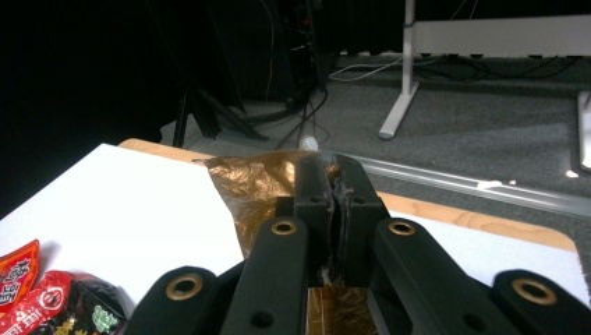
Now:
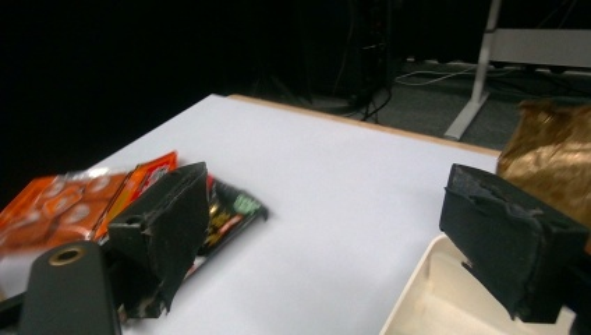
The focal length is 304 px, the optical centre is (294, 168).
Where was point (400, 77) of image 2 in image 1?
[335, 73]
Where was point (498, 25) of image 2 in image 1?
[415, 19]
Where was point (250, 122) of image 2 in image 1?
[138, 181]
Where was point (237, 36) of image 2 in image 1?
[153, 52]
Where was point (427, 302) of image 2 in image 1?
out of view
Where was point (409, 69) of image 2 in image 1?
[343, 63]
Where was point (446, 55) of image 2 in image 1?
[377, 47]
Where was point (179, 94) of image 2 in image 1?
[92, 125]
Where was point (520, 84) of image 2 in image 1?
[446, 71]
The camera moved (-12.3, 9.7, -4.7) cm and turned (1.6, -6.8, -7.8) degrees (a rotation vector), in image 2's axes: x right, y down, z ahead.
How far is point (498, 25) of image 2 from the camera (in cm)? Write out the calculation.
Same point in image 1: (415, 19)
Lens distortion: small
Without the rotation = (415, 19) rotated by (-1.6, 6.8, 7.8) degrees = (477, 42)
Parallax in x = 477 - 498 = -21 px
Pixels from centre = 477 - 294 = 183 px
Depth = (focal length · move right - pixels from centre · move ahead) / parallax = (304 · (-12.3) - 183 · (-4.7)) / (-21) = (-3739.2 - (-860.1)) / (-21) = -2879.1 / (-21) = 137.1 cm
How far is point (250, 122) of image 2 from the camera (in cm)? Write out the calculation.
Same point in image 1: (138, 181)
Lens distortion: small
Without the rotation = (138, 181) rotated by (-1.6, 6.8, 7.8) degrees = (180, 171)
Parallax in x = 180 - 250 = -70 px
Pixels from centre = 180 - 294 = -114 px
Depth = (focal length · move right - pixels from centre · move ahead) / parallax = (304 · (-12.3) - (-114) · (-4.7)) / (-70) = (-3739.2 - 535.8) / (-70) = -4275 / (-70) = 61.1 cm
